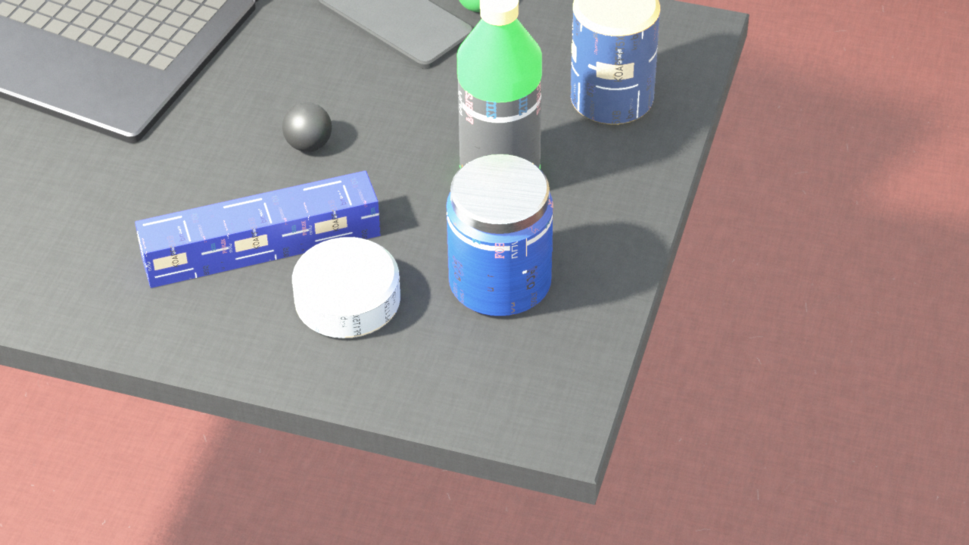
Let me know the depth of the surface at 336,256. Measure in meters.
1.62 meters
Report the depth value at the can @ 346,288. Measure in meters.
1.59 meters
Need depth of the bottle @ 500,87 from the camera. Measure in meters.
1.61 meters
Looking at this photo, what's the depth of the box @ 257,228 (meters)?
1.63 meters
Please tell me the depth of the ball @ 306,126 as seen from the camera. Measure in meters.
1.72 meters
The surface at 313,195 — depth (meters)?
1.65 meters
